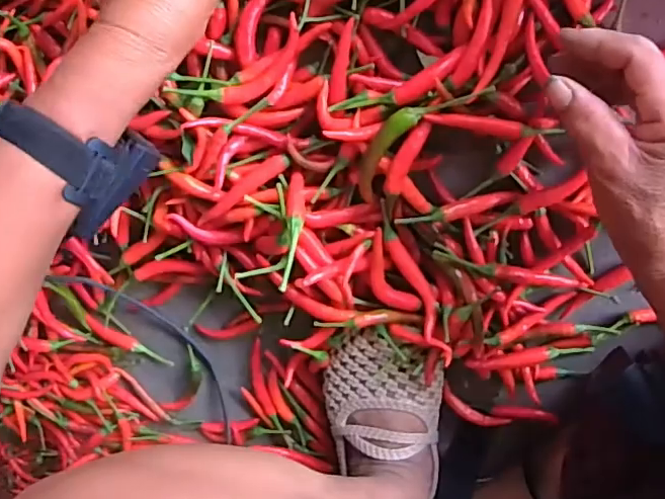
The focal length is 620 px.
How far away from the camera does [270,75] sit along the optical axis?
0.396 meters

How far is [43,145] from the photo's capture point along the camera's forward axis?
28.2 centimetres

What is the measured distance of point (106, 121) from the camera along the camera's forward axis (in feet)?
0.978

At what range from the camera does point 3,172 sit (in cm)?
26.4

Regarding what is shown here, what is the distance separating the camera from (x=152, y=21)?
0.968ft

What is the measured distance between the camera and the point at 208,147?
1.338 ft

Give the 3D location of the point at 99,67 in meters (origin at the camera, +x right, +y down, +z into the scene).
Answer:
(-0.117, -0.088, 0.286)

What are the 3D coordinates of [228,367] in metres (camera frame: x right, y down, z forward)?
(-0.092, 0.108, 0.552)

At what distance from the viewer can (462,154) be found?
0.424 metres

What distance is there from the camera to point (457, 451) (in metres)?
0.537

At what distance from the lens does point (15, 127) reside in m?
0.280

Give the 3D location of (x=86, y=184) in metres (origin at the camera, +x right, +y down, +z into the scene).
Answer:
(-0.125, -0.030, 0.298)
